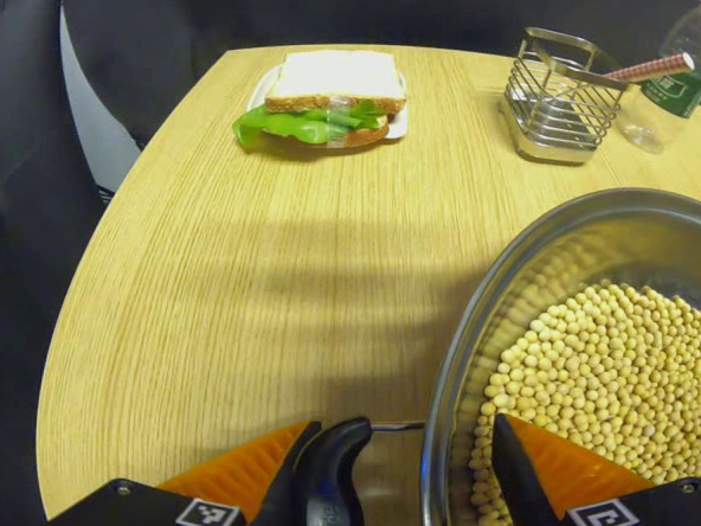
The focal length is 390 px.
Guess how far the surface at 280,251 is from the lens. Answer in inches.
approximately 8.8 inches
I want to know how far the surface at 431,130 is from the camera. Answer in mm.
approximately 296 millimeters
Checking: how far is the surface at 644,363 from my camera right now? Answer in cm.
approximately 15.7 centimeters
